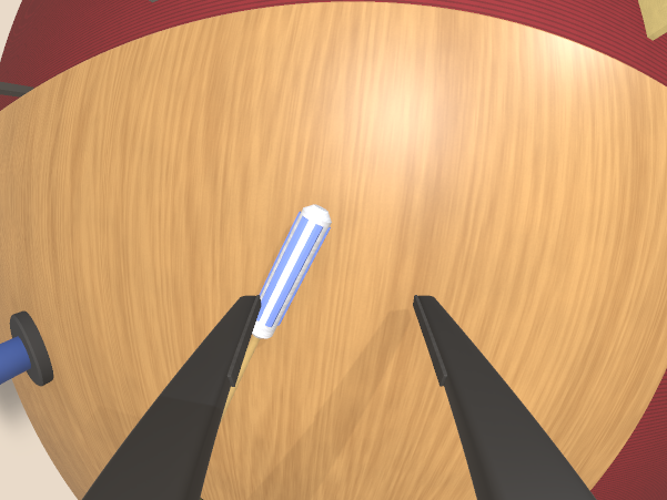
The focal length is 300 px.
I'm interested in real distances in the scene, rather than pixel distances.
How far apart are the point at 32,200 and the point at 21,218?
0.146 feet

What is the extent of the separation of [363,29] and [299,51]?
2.9 cm

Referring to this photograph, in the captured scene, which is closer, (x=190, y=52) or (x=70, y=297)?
(x=190, y=52)

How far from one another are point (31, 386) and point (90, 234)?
0.393m

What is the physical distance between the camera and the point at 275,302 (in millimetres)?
117

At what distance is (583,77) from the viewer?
83 mm

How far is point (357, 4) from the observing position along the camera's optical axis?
10.0 cm

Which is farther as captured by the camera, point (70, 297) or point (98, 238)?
point (70, 297)

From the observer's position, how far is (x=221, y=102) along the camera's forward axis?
0.121 m

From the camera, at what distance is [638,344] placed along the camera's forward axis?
0.304 ft

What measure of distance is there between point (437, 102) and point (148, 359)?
8.31 inches

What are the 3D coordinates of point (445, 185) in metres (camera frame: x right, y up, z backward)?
(0.042, 0.024, -0.107)

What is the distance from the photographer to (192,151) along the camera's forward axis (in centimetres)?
12.8

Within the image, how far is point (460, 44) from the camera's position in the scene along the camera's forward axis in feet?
0.310

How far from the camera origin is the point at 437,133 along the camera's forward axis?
0.104m

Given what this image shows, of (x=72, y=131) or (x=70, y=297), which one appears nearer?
(x=72, y=131)

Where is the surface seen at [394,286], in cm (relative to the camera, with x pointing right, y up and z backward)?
(2.4, -1.4, -11.7)
